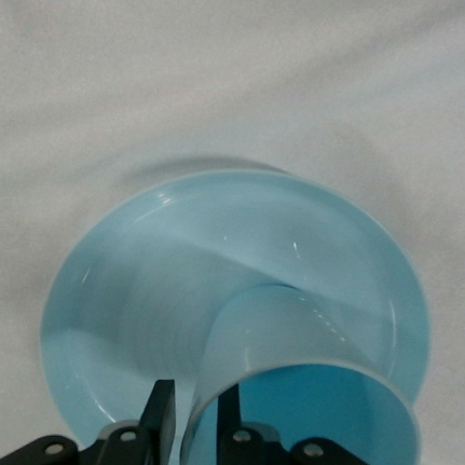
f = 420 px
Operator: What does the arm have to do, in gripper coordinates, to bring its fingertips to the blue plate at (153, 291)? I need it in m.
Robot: In the end effector's own frame, reaching the blue plate at (153, 291) takes a move of 0.022 m left, 0.046 m up and 0.039 m forward.
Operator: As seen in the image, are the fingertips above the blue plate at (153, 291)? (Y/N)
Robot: N.
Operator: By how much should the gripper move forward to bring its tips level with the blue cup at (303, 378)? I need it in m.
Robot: 0.039 m more.
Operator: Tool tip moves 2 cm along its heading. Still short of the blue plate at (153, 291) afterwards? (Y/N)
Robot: Y
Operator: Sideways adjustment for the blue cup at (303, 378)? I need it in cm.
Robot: 5.0 cm right to line up with the blue cup at (303, 378).
